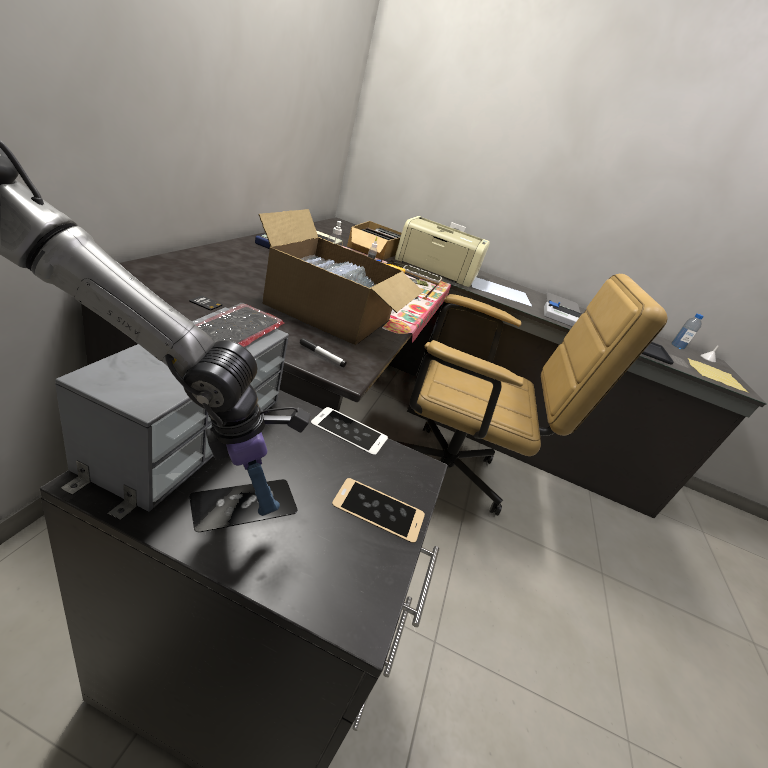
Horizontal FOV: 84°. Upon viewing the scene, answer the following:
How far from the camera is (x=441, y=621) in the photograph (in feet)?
4.461

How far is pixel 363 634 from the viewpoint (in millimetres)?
563

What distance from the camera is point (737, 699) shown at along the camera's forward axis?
141.7cm

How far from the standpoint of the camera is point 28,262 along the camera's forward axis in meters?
0.432

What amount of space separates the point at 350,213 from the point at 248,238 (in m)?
0.918

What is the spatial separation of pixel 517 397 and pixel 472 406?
0.271m

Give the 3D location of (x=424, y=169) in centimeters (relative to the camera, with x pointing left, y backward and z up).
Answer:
(-21.1, -219.9, 111.9)

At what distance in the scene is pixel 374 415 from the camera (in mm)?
2208

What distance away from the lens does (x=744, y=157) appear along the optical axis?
1790 mm

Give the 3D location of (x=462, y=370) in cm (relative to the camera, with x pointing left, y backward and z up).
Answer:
(-25.3, -136.0, 4.4)

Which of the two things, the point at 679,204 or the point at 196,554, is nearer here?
the point at 196,554

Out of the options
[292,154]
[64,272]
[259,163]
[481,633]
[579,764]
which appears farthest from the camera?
[292,154]

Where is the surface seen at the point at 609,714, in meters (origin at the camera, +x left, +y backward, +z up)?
(-0.674, -1.260, -0.988)

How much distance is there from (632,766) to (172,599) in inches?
53.13

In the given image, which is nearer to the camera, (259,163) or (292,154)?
(259,163)

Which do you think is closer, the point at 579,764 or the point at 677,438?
the point at 579,764

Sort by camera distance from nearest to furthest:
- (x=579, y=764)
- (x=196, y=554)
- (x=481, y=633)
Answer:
(x=196, y=554) → (x=579, y=764) → (x=481, y=633)

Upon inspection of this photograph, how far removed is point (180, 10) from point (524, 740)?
6.932ft

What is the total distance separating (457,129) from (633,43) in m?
0.765

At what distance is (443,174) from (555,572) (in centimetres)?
193.4

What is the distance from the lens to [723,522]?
7.440ft

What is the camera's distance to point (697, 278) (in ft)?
6.643

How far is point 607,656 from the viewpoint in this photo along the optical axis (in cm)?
141.8
